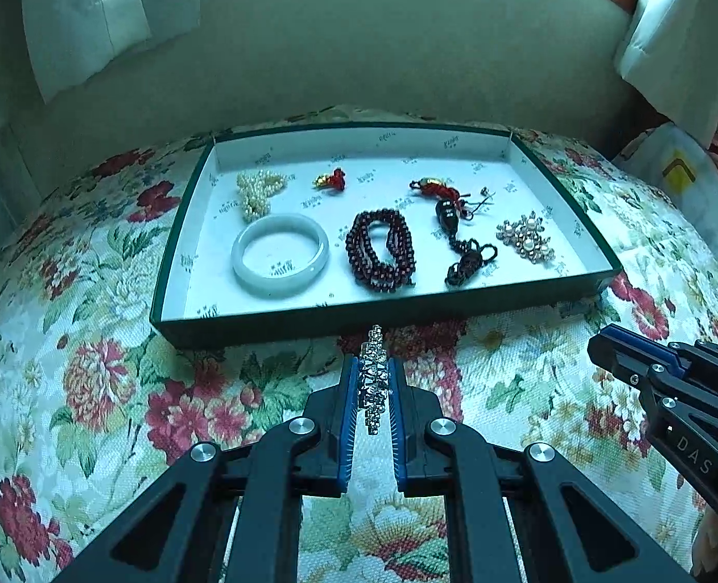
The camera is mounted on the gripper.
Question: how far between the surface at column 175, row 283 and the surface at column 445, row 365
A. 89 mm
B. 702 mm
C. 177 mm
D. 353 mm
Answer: C

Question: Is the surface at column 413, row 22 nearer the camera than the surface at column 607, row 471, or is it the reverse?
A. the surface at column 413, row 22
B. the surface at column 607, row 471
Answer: B

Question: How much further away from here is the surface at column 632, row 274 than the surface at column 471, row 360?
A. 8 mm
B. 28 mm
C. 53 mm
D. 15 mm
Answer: C

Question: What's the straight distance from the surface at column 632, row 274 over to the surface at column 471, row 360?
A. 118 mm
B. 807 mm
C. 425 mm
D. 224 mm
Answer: D

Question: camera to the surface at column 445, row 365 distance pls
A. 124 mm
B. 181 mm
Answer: B

